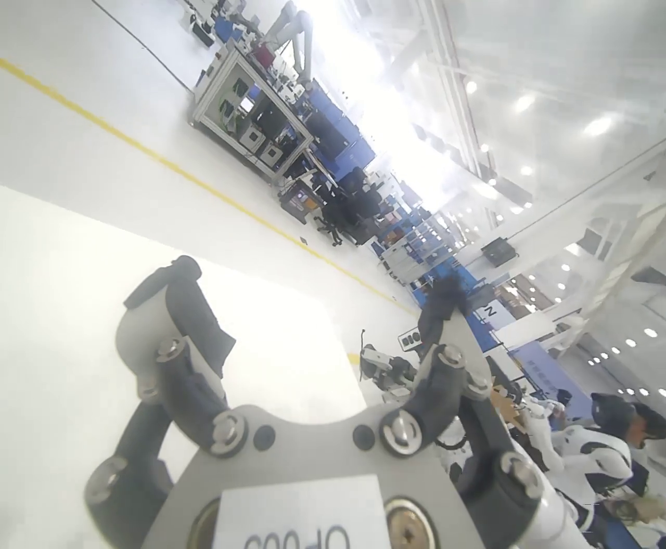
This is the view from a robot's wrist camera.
| closer to camera (the spot at (452, 370) vs the spot at (271, 132)) | The spot at (452, 370) |
| the spot at (578, 198) depth value | 15.5 feet |
| distance camera to the spot at (547, 236) | 16.8 feet |
| nearer of the spot at (341, 40) and the spot at (431, 493) | The spot at (431, 493) |
| depth at the spot at (341, 205) | 13.7 feet |
